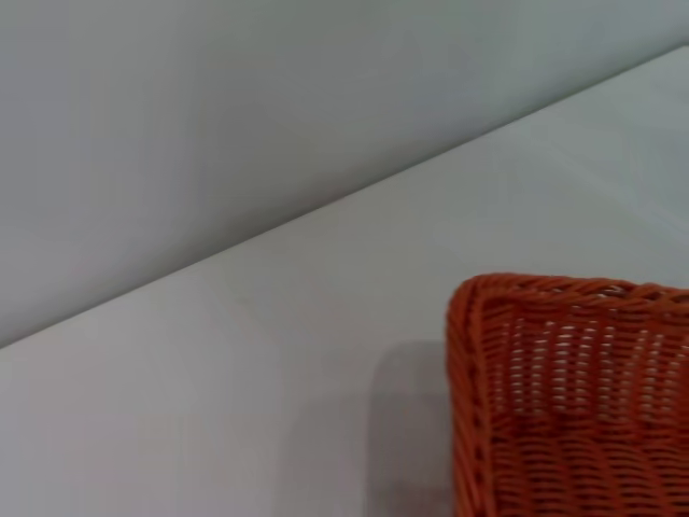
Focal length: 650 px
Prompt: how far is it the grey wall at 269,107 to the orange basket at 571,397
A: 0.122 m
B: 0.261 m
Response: B: 0.261 m

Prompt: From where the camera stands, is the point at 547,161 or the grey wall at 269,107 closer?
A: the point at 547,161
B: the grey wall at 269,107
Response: B: the grey wall at 269,107

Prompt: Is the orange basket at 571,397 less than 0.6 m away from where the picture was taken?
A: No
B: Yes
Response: B: Yes

